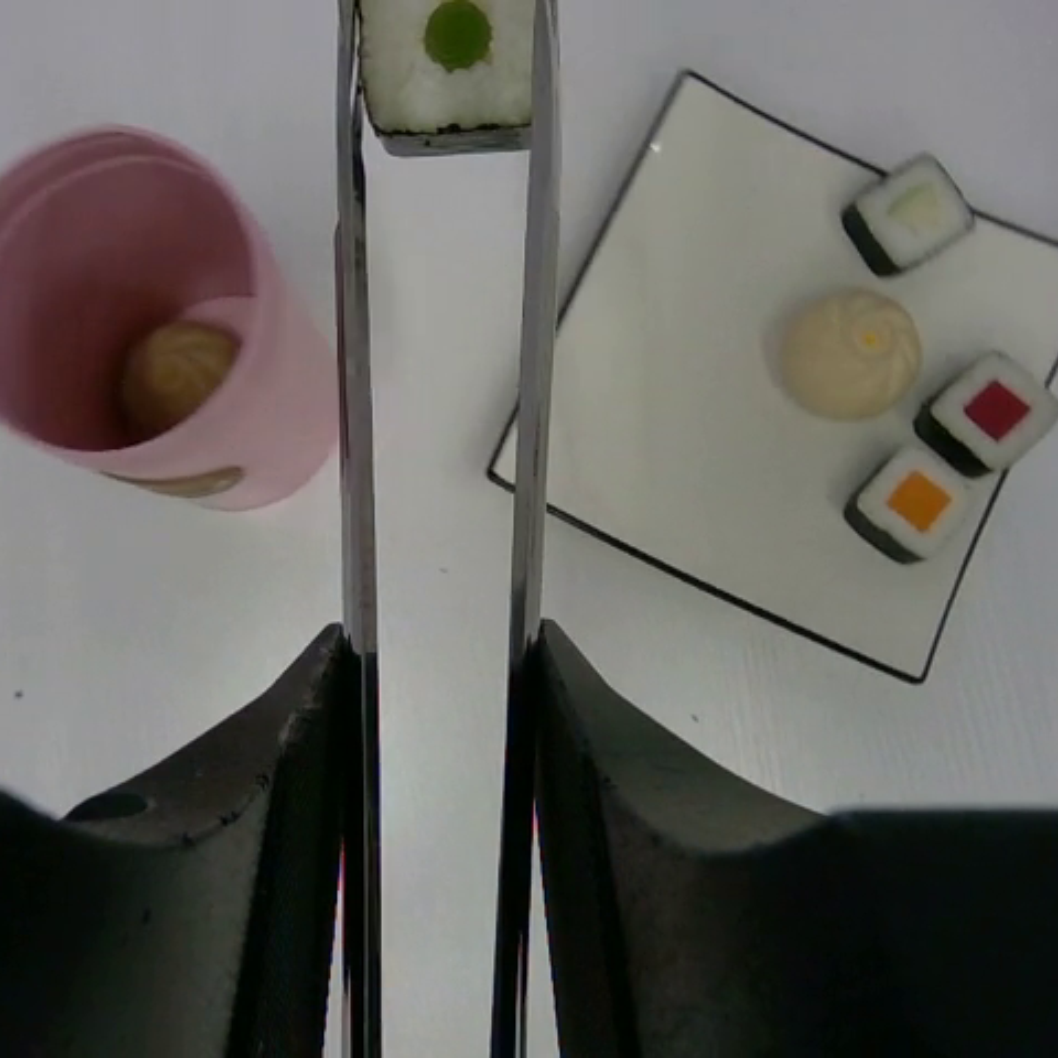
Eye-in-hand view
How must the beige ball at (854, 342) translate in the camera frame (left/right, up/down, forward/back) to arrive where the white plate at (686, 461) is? Left: 6.4 cm / down: 4.9 cm / forward: 3.3 cm.
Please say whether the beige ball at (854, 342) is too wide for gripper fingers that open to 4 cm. Yep.
